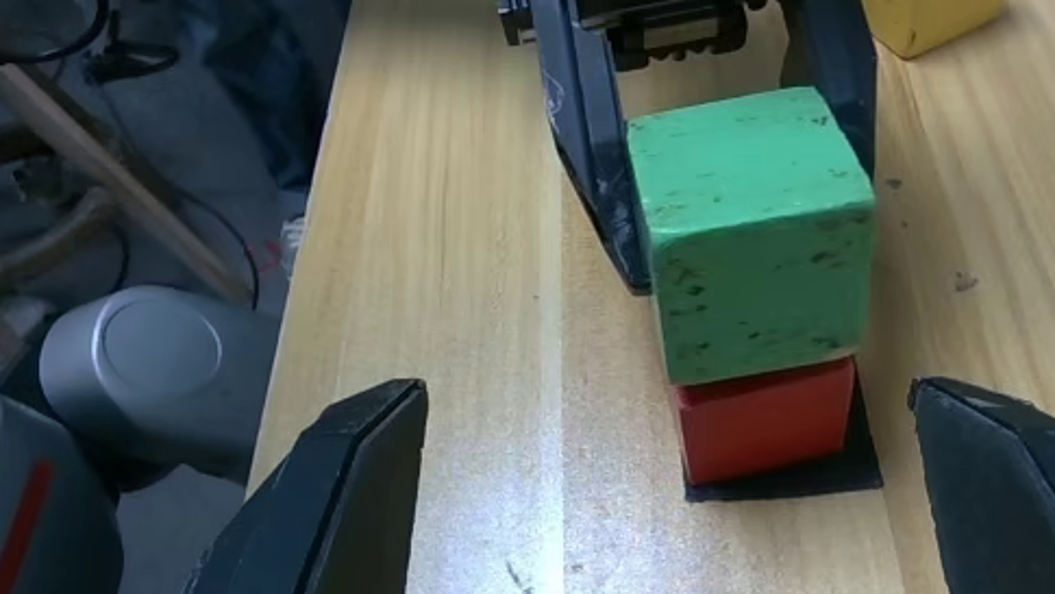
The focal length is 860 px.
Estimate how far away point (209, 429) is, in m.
0.43
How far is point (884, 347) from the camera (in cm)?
22.5
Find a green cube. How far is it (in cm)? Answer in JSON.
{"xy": [758, 201], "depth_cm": 14.5}
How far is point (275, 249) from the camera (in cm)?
134.1
